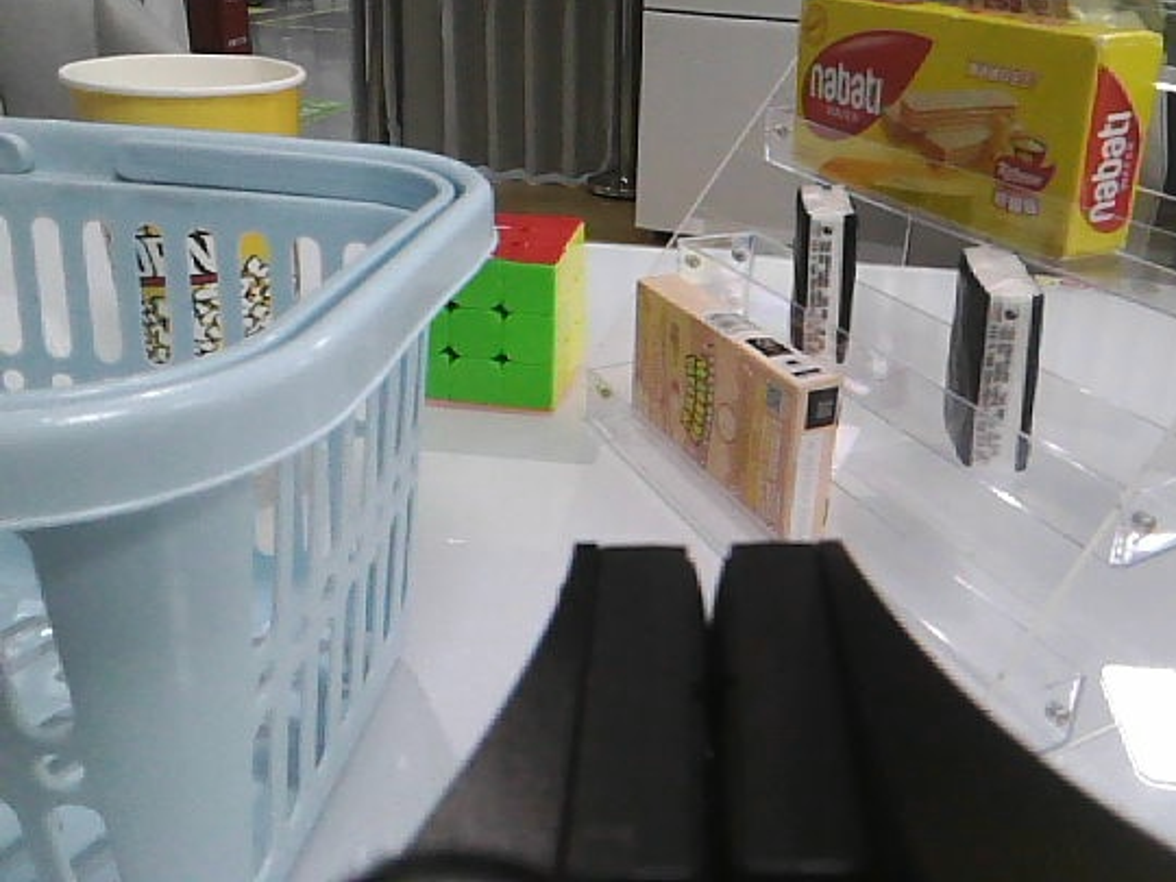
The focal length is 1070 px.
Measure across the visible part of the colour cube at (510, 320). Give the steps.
Real span ≈ 11.9 cm
Endpoints: (502, 409), (520, 214)
Apparent span = √((520 - 502)² + (409 - 214)²) = 196 px
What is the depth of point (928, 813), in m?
0.072
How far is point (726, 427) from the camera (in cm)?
51.2
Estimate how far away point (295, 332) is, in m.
0.223
